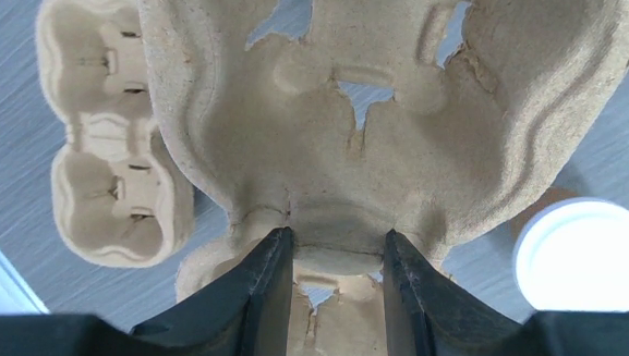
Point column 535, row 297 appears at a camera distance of 0.31 meters.
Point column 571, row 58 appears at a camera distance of 0.10 meters.
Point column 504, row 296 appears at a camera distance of 0.42 meters.
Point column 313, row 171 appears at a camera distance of 0.15 meters.
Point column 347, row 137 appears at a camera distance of 0.15 meters.
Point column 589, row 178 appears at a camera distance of 0.38 meters.
